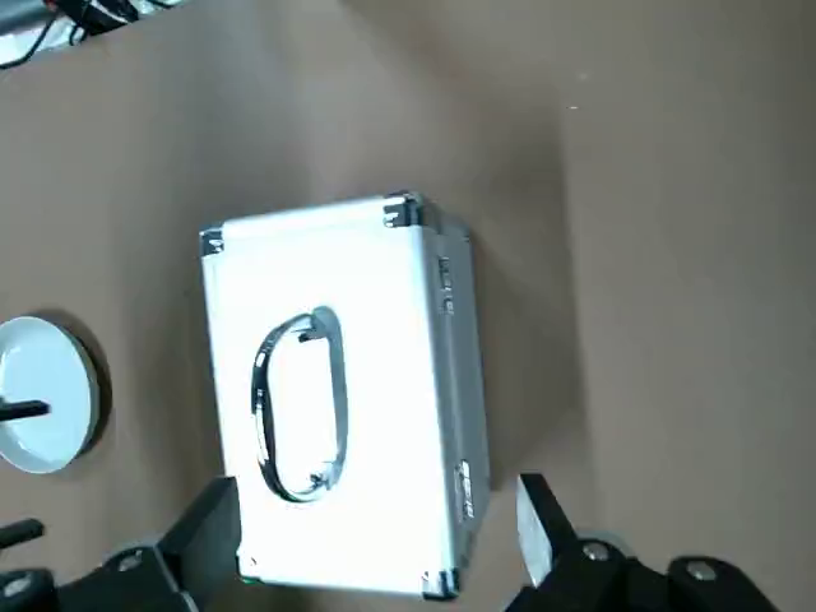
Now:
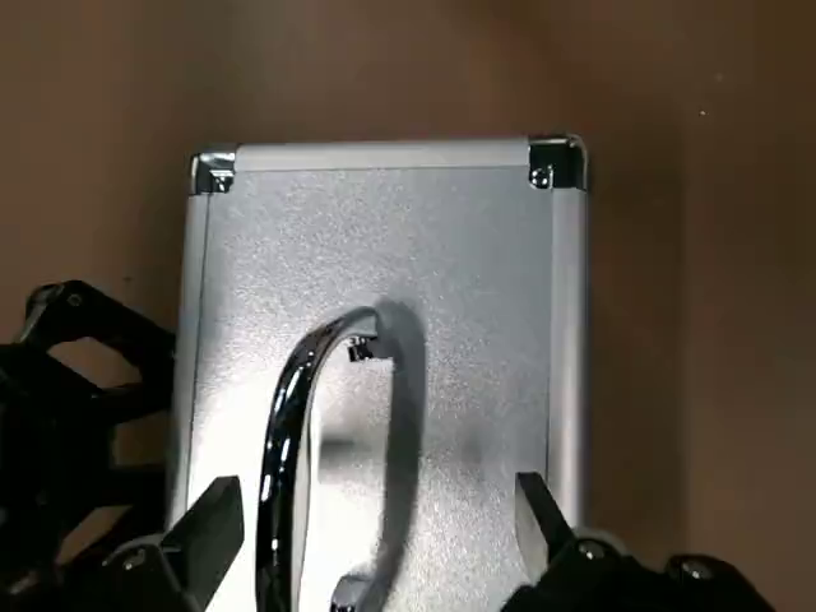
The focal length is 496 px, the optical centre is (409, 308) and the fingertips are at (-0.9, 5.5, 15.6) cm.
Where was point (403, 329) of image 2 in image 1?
[329, 321]
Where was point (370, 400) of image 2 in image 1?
[317, 363]
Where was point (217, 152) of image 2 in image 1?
[212, 227]
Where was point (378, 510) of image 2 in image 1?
[331, 422]
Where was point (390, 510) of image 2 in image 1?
[338, 422]
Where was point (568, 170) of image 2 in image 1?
[406, 215]
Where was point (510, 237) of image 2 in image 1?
[379, 260]
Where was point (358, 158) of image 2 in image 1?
[289, 222]
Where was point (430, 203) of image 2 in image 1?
[332, 245]
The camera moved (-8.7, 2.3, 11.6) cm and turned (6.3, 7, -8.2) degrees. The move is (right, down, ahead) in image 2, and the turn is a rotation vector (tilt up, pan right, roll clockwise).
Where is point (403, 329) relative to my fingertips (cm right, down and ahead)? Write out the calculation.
Match in image 1: (329, 321)
Lens distortion: small
With the camera's turn undone = (329, 321) rotated by (-6.3, -7, 8.2) degrees = (259, 361)
Shift in x = 259 - 403 = -144 px
Pixels from centre = 259 - 409 = -150 px
Depth = (focal length * move right - pixels from centre * move ahead) / shift = (496 * (-8.7) - (-150) * 11.6) / (-144) = (-4315.2 - (-1740)) / (-144) = -2575.2 / (-144) = 17.9 cm
Right of the camera = (x - centre x) * depth / focal length = (403 - 409) * 17.9 / 496 = -0.2 cm
Down from the camera = (y - centre y) * depth / focal length = (329 - 308) * 17.9 / 496 = 0.8 cm
From the fingertips = (right, down, depth) - fingertips = (-0.2, 0.8, 17.9) - (-0.9, 5.5, 15.6) = (0.7, -4.7, 2.3) cm
Between the fingers? no
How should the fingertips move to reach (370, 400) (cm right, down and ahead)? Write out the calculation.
Match in image 1: (317, 363)
Lens distortion: small
With the camera's turn undone = (317, 363) rotated by (-6.3, -7, 8.2) degrees = (239, 403)
Shift in x = 239 - 370 = -131 px
Pixels from centre = 239 - 409 = -170 px
Depth = (focal length * move right - pixels from centre * move ahead) / shift = (496 * (-8.7) - (-170) * 11.6) / (-131) = (-4315.2 - (-1972)) / (-131) = -2343.2 / (-131) = 17.9 cm
Right of the camera = (x - centre x) * depth / focal length = (370 - 409) * 17.9 / 496 = -1.4 cm
Down from the camera = (y - centre y) * depth / focal length = (400 - 308) * 17.9 / 496 = 3.3 cm
From the fingertips = (right, down, depth) - fingertips = (-1.4, 3.3, 17.9) - (-0.9, 5.5, 15.6) = (-0.5, -2.2, 2.3) cm
Between the fingers? no
